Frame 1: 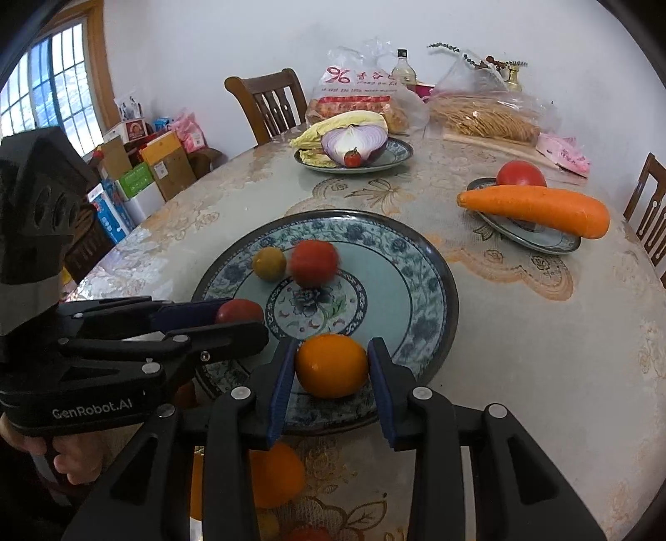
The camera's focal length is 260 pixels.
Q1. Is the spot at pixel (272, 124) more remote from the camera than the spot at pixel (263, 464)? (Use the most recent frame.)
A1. yes

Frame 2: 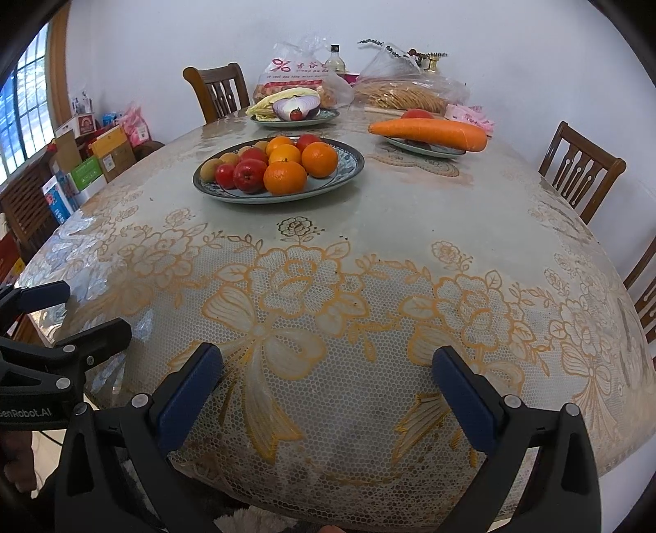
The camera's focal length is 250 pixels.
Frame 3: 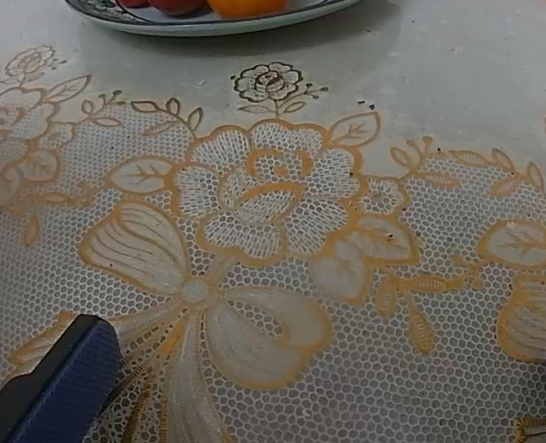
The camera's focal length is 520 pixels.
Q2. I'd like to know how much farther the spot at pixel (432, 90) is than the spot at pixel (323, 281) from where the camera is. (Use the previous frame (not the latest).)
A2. 40.0 centimeters.

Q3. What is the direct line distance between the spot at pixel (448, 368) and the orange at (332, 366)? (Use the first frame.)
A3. About 7.3 centimeters apart.

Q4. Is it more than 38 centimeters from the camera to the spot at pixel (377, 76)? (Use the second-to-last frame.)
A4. yes

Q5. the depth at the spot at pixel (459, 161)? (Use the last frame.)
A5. 15.3 centimeters.

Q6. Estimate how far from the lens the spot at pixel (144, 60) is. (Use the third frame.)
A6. The depth is 20.1 centimeters.

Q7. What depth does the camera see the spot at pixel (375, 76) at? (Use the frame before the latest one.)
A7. It's roughly 61.2 centimeters from the lens.

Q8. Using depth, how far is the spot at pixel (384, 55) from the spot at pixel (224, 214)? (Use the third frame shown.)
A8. 9.8 centimeters

